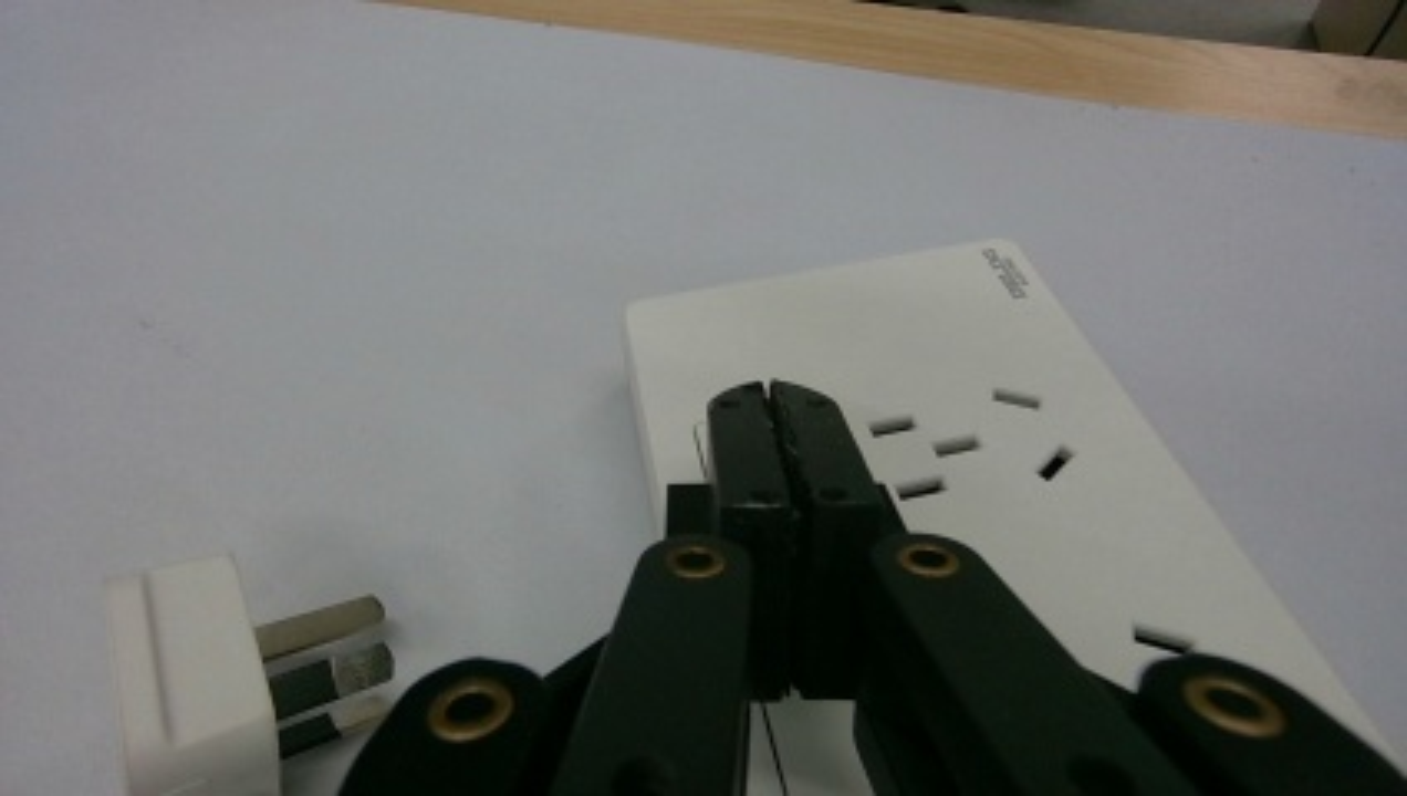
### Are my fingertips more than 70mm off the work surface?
no

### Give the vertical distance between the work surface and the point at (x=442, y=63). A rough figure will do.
It's 0mm up.

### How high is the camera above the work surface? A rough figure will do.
It's 126mm up.

